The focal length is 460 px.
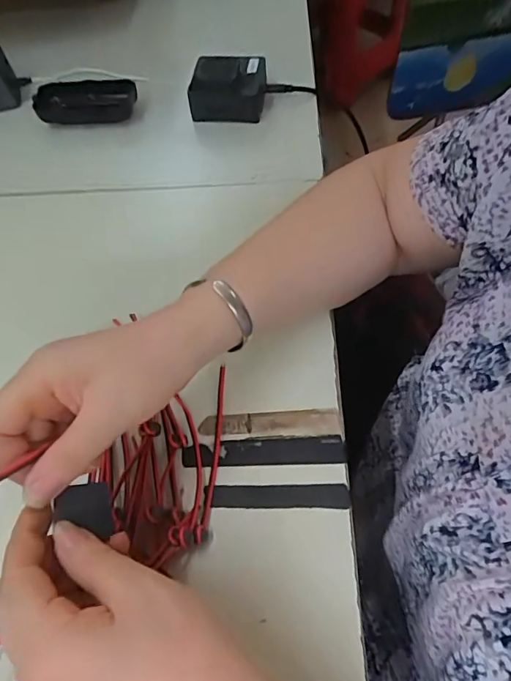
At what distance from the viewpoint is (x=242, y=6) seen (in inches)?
28.69

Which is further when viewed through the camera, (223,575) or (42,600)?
(223,575)

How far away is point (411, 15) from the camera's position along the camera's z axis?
99.9cm

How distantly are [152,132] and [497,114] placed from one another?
0.379m

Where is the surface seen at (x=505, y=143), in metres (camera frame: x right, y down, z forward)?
(0.141, -0.111, 0.258)

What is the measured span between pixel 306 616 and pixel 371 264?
9.77 inches

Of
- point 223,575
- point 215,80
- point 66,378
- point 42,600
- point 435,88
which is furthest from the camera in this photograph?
point 435,88

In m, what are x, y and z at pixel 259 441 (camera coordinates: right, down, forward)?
(0.003, 0.073, 0.329)

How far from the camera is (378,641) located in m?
0.423

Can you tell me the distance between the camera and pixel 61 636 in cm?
17.8

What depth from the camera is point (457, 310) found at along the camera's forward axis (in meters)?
0.303

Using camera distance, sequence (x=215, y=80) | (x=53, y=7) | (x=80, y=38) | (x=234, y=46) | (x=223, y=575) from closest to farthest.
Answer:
1. (x=223, y=575)
2. (x=215, y=80)
3. (x=53, y=7)
4. (x=80, y=38)
5. (x=234, y=46)

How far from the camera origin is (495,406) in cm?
24.5

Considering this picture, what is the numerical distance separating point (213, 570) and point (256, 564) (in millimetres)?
28

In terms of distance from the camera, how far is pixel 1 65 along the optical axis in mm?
504

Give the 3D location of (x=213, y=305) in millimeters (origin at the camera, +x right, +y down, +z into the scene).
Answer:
(-26, -22, 285)

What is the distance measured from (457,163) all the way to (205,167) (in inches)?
12.76

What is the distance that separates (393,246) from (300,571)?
0.241 meters

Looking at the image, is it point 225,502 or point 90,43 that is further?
point 90,43

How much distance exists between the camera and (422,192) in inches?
12.33

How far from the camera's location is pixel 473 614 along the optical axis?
0.732 ft

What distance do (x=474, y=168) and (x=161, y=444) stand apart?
27.2cm

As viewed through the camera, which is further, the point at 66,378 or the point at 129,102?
the point at 129,102
